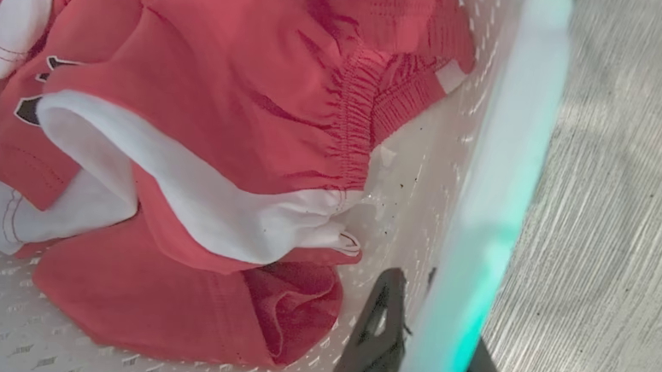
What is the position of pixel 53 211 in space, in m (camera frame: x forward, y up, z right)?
(0.209, -0.012, -0.122)

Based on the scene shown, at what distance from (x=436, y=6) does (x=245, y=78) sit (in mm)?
75

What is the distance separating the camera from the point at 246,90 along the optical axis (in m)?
0.168

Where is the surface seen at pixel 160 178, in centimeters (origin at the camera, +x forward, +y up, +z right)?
(15.2, 0.2, -5.6)

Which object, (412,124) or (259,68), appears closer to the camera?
(259,68)

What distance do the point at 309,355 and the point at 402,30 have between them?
0.477 feet

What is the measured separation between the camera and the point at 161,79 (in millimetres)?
159

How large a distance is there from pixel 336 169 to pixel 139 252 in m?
0.094

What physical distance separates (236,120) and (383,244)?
0.086 m

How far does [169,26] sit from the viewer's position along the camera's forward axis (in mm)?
166

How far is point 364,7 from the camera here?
15.8 cm

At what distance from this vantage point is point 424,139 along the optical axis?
0.189 meters

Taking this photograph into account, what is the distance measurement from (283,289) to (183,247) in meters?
0.046

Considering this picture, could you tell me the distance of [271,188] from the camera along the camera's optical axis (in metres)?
0.171

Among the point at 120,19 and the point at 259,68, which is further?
the point at 120,19

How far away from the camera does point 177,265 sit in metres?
0.193

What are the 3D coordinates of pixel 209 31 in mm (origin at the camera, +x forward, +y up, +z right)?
(163, 55, -43)

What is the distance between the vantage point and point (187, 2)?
0.164 metres

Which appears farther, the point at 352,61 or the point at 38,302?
the point at 38,302

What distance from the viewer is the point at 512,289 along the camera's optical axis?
0.224 meters

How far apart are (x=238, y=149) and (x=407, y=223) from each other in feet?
0.270
